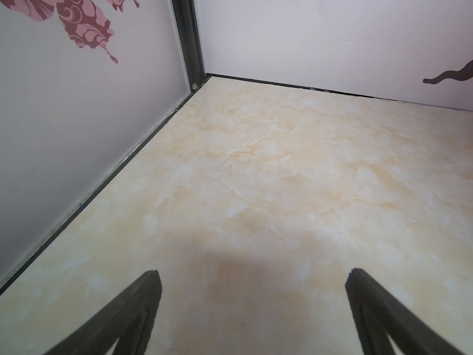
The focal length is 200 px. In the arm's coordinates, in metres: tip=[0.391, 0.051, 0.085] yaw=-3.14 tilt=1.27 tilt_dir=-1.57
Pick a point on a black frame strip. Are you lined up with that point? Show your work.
Black frame strip: at (186, 20)
Where the gripper would land if lowered straight down: (250, 320)
Gap right in the image ≈ -0.121 m
Gap up in the image ≈ 0.430 m
Image right, in the arm's axes = (cos(yaw), sin(yaw)) = (cos(-3.14), sin(-3.14)) = (-1.000, -0.002)
Image up, in the arm's axes = (-sin(yaw), cos(yaw)) = (0.002, -1.000)
Move = gap right * image right + gap up * image up = -0.121 * (-1.000, -0.002) + 0.430 * (0.002, -1.000) = (0.122, -0.430) m
Target = tip + move = (0.391, 0.051) + (0.122, -0.430) = (0.513, -0.379) m
Distance to move = sqrt(0.122^2 + (-0.430)^2) = 0.447 m
Lined up (within 0.02 m)? 0.447 >= 0.02, so no
